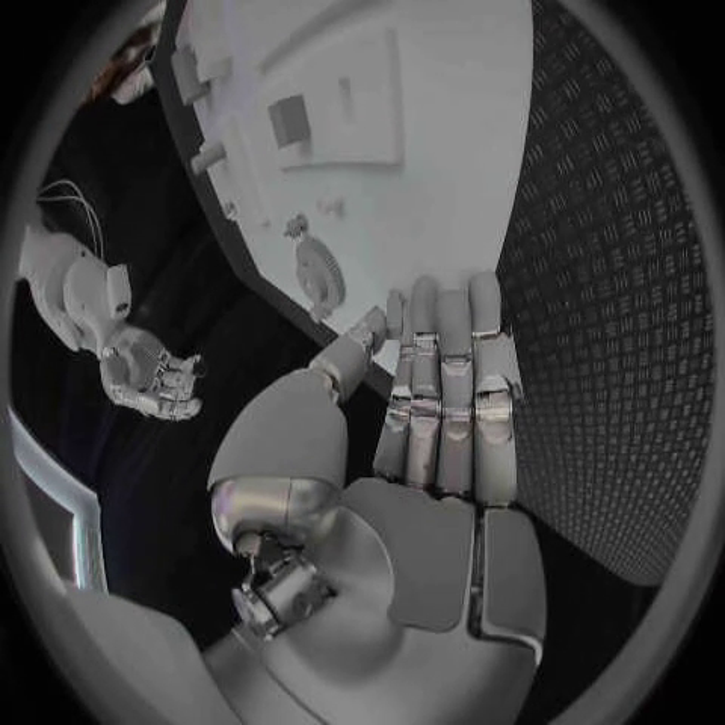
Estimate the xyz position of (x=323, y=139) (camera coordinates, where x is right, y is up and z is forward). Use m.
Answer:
(-0.022, 0.098, 0.086)

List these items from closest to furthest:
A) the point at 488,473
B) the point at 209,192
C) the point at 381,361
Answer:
the point at 488,473, the point at 381,361, the point at 209,192

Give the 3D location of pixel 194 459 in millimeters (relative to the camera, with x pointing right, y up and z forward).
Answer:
(-738, -337, 668)

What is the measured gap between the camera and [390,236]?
11.1cm

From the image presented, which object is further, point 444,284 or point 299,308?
point 299,308

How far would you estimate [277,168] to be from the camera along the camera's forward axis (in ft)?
0.438

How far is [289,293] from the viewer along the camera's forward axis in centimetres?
30.7

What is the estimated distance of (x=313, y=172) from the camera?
115mm

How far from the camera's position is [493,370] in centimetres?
7.5

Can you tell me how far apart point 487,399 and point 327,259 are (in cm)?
14.2

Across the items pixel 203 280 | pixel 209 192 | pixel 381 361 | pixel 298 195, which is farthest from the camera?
pixel 203 280

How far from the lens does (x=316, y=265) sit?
167 millimetres

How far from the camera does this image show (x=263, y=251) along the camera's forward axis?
0.900 ft

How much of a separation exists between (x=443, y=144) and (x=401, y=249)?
55 mm

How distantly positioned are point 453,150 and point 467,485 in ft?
0.362

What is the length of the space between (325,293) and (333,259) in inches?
1.22

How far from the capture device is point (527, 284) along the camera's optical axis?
0.076 meters

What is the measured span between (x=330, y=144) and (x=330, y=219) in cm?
5.1

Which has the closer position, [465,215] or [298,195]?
[465,215]

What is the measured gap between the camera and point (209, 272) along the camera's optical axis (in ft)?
3.381

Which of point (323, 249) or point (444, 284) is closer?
point (444, 284)

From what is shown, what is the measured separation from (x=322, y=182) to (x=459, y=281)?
0.334 ft

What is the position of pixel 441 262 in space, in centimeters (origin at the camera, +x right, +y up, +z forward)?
(4.1, 4.2, 9.9)
